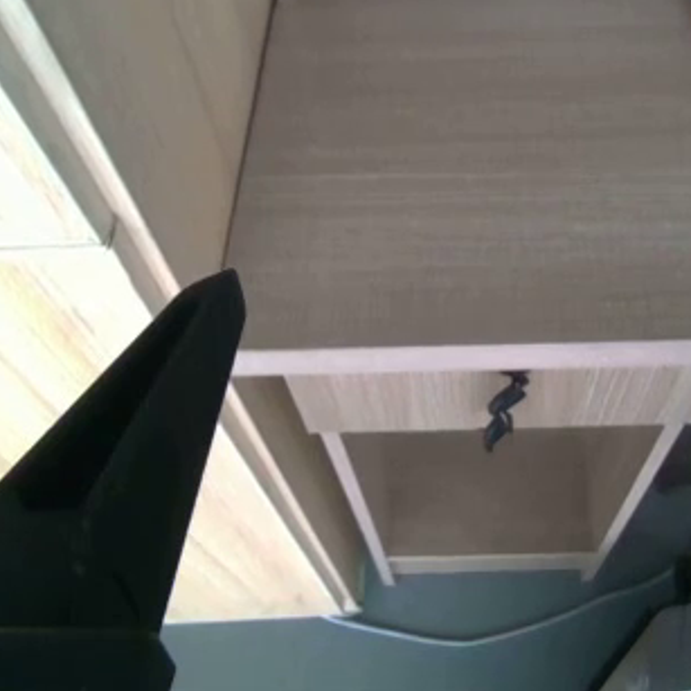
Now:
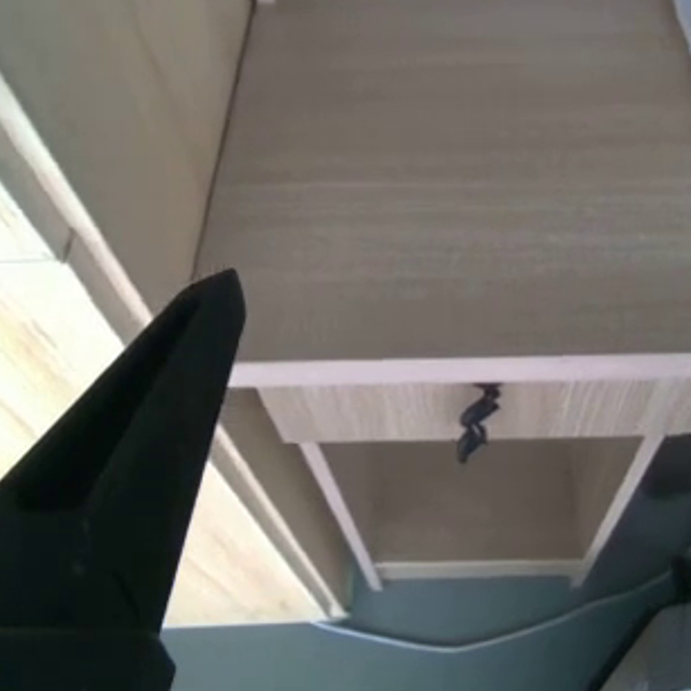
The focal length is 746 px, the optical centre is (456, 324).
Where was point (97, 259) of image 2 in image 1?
[138, 246]
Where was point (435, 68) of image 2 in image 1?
[457, 61]
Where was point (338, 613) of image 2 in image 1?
[351, 607]
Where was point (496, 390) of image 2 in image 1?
[524, 377]
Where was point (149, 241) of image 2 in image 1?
[185, 230]
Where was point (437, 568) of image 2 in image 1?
[450, 562]
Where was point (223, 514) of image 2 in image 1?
[246, 505]
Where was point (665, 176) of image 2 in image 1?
[687, 166]
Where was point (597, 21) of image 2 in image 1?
[616, 14]
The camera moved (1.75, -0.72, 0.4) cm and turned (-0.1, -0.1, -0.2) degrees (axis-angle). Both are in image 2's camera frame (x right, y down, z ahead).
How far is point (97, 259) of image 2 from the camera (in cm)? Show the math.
In image 1: (138, 246)
Lens distortion: small
Without the rotation = (138, 246) rotated by (0.1, 0.1, 0.2) degrees = (140, 244)
Shift in x = 140 − 97 = 43 px
Pixels from centre = 140 − 456 = -316 px
Depth = (focal length × move right − pixels from centre × move ahead) / shift = (746 × 1.75 − (-316) × 0.4) / 43 = (1305.5 − (-126.4)) / 43 = 1431.9 / 43 = 33.3 cm
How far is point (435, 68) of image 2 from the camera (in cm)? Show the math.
In image 1: (457, 61)
Lens distortion: small
Without the rotation = (457, 61) rotated by (0.1, 0.1, 0.2) degrees = (459, 60)
Shift in x = 459 − 435 = 24 px
Pixels from centre = 459 − 456 = 3 px
Depth = (focal length × move right − pixels from centre × move ahead) / shift = (746 × 1.75 − 3 × 0.4) / 24 = (1305.5 − 1.2) / 24 = 1304.3 / 24 = 54.3 cm
